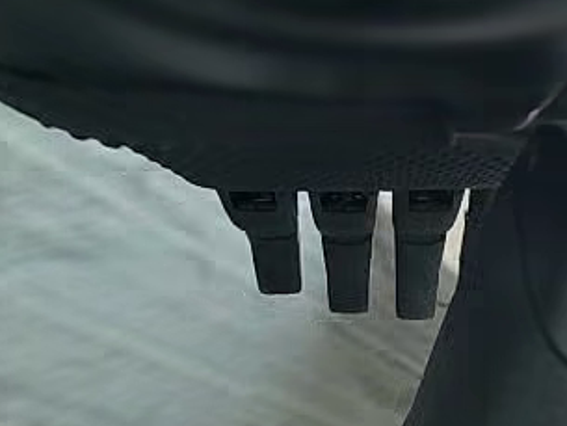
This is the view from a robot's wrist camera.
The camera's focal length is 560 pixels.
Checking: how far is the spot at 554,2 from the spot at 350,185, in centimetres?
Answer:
4.7 centimetres.
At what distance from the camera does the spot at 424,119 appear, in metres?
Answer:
0.058 metres.
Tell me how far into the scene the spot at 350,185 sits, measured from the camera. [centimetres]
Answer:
8.9 centimetres.
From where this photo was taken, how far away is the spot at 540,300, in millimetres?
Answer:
56 millimetres.
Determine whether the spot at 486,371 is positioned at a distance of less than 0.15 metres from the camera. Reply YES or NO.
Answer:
YES.
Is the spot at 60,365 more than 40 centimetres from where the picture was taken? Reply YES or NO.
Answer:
YES.
